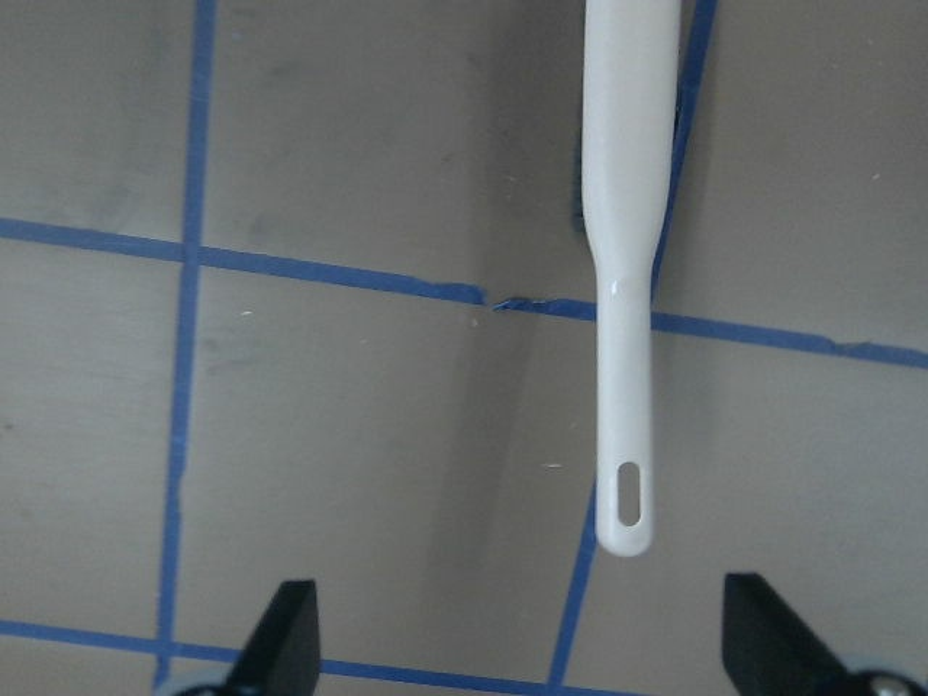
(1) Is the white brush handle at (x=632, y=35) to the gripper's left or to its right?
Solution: Right, I think.
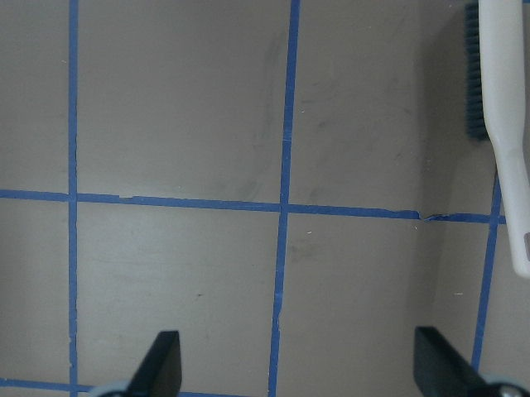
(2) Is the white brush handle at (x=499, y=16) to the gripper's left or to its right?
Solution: Right, I think.
